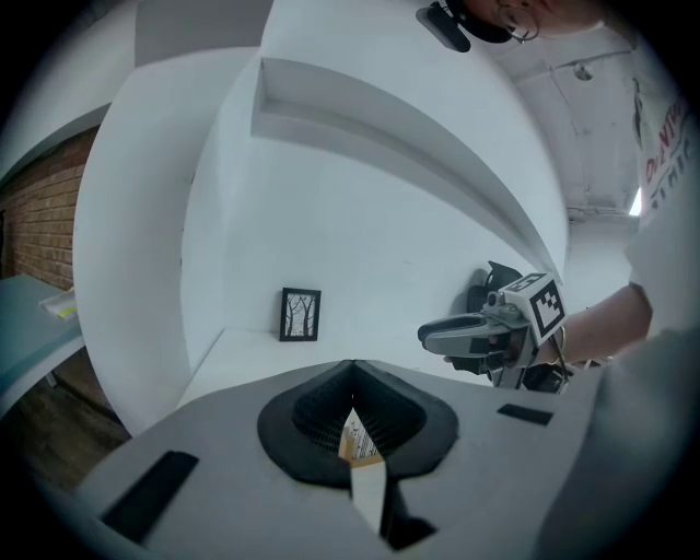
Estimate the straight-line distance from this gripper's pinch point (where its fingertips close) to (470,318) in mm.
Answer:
190

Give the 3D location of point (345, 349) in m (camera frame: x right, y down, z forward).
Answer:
(-0.018, 0.208, 0.471)

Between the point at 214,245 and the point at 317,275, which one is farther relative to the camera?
the point at 317,275

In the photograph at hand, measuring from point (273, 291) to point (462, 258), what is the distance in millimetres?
782

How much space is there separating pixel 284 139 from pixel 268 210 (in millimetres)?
218

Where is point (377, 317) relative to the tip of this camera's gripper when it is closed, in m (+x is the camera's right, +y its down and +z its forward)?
(0.087, 0.081, 0.463)

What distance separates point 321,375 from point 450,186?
2.639 ft

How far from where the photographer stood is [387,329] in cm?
59.9

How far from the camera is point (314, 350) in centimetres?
42.9

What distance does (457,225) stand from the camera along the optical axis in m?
0.637

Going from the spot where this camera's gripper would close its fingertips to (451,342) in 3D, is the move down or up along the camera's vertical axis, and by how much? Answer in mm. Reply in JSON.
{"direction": "down", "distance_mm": 22}

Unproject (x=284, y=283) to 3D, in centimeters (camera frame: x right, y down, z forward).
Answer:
(-18.6, 1.1, 44.6)

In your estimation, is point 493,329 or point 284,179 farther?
point 284,179

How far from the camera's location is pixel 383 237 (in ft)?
1.721

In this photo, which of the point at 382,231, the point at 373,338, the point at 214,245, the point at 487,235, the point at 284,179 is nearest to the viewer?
the point at 214,245

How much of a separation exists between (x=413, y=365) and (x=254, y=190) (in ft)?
2.190

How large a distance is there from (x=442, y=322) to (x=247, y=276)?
1.509 ft

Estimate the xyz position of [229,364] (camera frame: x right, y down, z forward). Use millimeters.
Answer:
(-259, 181, 282)

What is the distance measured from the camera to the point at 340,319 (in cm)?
52.4

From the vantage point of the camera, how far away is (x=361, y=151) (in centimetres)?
44.4

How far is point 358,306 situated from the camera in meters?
0.538

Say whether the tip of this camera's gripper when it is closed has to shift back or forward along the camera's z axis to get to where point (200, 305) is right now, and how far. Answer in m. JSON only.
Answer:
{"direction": "forward", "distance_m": 0.161}

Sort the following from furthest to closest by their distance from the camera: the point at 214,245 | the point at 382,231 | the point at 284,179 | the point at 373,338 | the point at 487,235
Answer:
the point at 487,235 > the point at 373,338 > the point at 382,231 > the point at 284,179 > the point at 214,245

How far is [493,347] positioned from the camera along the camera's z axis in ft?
0.502

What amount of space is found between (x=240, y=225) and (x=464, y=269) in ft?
2.950

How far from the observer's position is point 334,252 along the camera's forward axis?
47.9 cm

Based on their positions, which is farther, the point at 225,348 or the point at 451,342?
the point at 225,348
